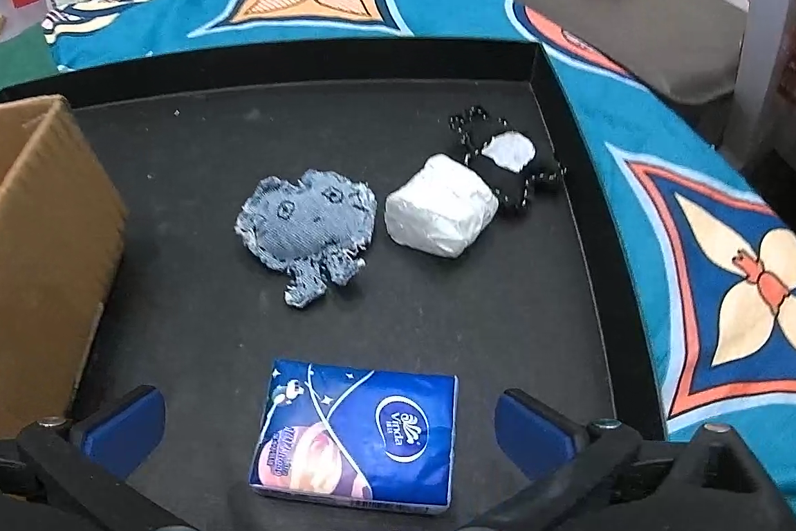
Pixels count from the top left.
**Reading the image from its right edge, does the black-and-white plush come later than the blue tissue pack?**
No.

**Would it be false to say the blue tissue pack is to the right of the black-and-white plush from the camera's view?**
Yes.

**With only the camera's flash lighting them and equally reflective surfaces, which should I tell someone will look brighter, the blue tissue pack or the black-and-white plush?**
The blue tissue pack.

